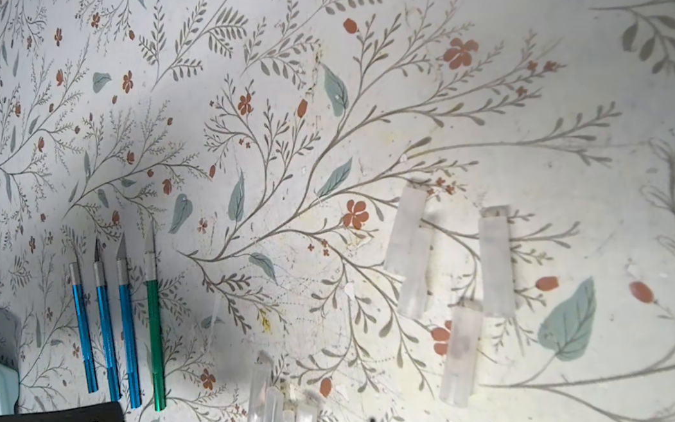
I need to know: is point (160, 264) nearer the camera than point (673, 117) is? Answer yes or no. no
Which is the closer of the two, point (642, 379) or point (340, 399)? Comparing point (642, 379) and point (340, 399), the smaller distance from the camera belongs to point (642, 379).
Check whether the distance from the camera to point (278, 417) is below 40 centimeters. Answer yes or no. yes
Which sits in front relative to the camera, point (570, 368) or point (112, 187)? In the comparison between point (570, 368) and point (112, 187), the closer to the camera is point (570, 368).
